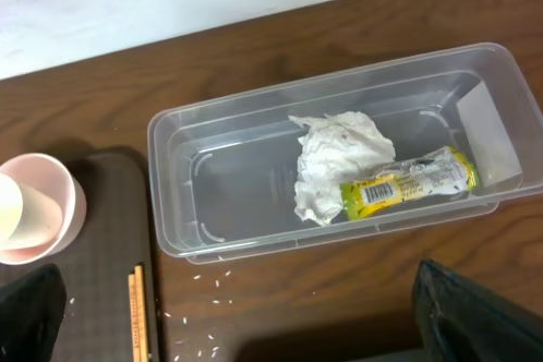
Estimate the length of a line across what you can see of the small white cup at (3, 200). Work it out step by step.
Actual span: about 7.3 cm
Endpoints: (2, 174), (7, 249)
Span in the image = sqrt((7 - 2)^2 + (249 - 174)^2) = 75 px
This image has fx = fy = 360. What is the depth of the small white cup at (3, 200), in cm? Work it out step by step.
Distance = focal length * actual span / span in the image = 360 * 7.3 / 75 = 35.0 cm
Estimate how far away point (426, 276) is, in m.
0.089
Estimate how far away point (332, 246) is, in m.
0.368
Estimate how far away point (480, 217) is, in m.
0.355
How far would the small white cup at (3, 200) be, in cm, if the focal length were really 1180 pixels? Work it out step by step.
Distance = focal length * actual span / span in the image = 1180 * 7.3 / 75 = 114.9 cm
